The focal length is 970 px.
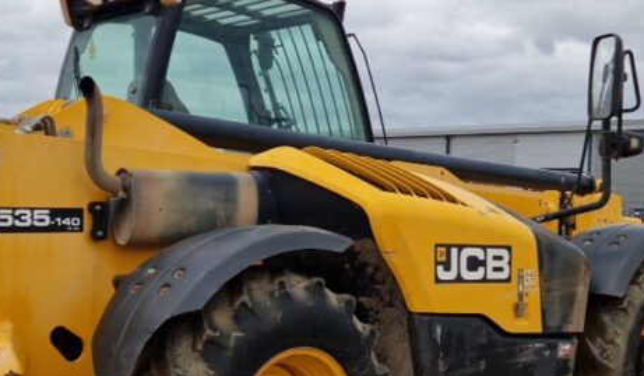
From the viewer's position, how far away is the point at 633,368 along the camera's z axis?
505 cm

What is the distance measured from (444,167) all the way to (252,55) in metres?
1.26

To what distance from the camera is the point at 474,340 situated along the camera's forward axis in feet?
13.5

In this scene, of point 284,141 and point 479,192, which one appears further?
point 479,192

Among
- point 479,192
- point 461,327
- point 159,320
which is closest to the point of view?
point 159,320

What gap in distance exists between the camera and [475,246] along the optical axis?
4.17m

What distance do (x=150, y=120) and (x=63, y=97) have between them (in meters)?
1.40

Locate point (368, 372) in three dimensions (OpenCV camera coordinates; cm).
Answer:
(17, 69, 361)

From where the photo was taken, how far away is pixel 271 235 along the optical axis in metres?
3.41

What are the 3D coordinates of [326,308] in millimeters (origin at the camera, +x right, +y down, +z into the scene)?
(15, 431, 3484)

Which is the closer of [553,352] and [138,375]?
[138,375]

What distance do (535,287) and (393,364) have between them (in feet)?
2.69

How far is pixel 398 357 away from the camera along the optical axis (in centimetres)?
404

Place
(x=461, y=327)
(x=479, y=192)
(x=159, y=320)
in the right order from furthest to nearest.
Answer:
(x=479, y=192)
(x=461, y=327)
(x=159, y=320)

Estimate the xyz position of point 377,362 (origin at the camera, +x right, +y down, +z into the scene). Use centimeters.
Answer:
(21, 67, 374)

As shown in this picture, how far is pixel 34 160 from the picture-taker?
3.31m

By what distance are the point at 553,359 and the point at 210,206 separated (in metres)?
1.85

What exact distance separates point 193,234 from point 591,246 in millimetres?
2469

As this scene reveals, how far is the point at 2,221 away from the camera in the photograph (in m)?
3.24

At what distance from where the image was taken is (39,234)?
131 inches

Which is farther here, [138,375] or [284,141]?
[284,141]

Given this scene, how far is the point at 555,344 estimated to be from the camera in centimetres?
454

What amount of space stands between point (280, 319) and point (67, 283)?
78 cm
